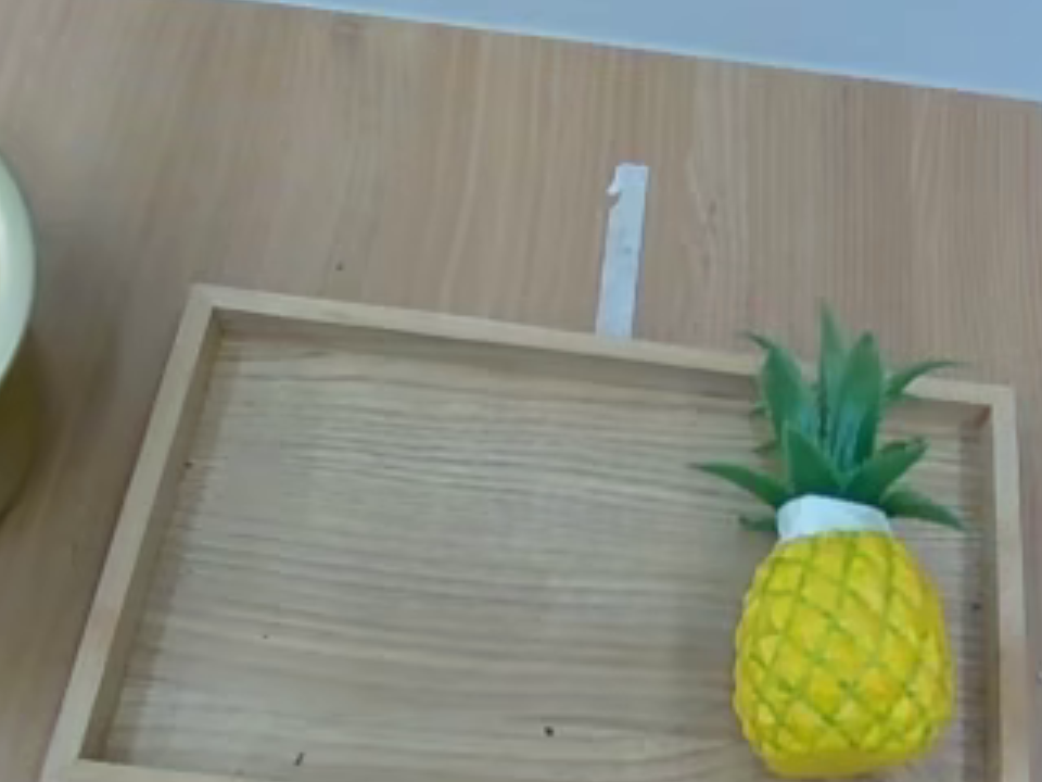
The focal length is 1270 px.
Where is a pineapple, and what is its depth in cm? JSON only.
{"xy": [838, 646], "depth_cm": 31.4}
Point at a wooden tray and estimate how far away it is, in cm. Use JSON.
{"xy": [418, 597], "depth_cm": 36.9}
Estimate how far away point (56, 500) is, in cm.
37.9
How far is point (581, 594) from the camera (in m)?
0.38
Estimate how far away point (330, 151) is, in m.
0.44
